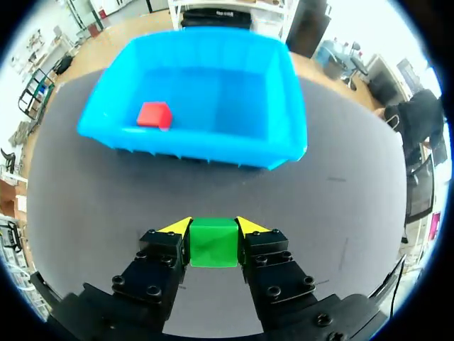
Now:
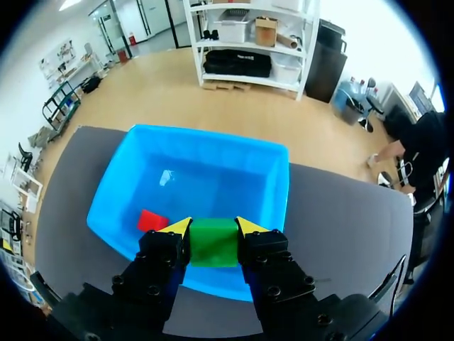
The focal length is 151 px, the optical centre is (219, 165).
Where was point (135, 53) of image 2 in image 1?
[107, 25]
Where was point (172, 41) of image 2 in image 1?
[145, 7]
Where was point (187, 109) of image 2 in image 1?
hidden
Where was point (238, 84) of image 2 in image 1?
hidden
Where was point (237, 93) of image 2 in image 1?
hidden
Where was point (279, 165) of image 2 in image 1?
[277, 54]
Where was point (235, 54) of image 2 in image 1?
[213, 11]
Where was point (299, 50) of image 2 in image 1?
[281, 7]
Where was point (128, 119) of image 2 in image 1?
hidden
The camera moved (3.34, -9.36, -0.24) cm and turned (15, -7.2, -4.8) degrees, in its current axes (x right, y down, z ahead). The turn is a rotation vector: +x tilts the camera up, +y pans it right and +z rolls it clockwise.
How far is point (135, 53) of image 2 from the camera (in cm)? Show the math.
In image 1: (107, 25)
Lens distortion: too large to triangulate
Estimated depth ≈ 257.3 cm
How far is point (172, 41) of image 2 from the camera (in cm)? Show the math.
In image 1: (145, 7)
Lens distortion: too large to triangulate
Estimated depth ≈ 233.8 cm
